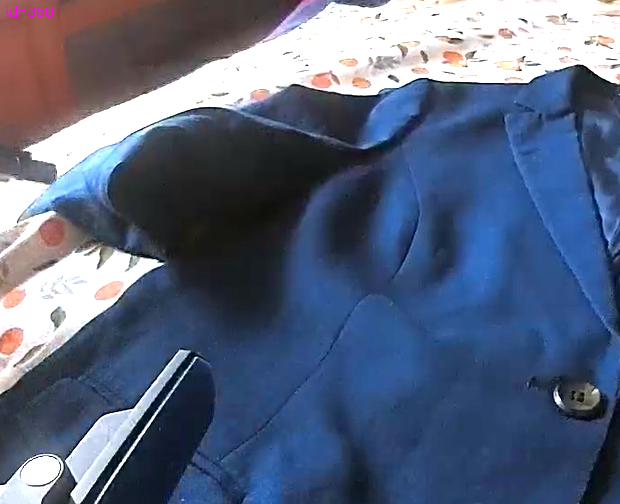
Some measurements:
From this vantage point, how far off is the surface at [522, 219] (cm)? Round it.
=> Looks like 31 centimetres.
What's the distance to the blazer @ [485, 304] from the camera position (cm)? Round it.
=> Around 25 centimetres.
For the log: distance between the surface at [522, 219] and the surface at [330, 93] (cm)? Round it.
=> Approximately 22 centimetres.
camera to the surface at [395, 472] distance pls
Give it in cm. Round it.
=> It's roughly 18 centimetres from the lens.
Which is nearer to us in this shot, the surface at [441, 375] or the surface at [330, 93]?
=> The surface at [441, 375], by the look of it.
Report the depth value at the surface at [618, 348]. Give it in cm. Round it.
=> The depth is 20 centimetres.
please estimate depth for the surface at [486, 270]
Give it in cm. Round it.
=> Roughly 28 centimetres from the viewpoint.
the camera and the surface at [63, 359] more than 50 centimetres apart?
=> no
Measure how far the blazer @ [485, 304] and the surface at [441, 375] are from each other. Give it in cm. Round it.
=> My estimate is 6 centimetres.
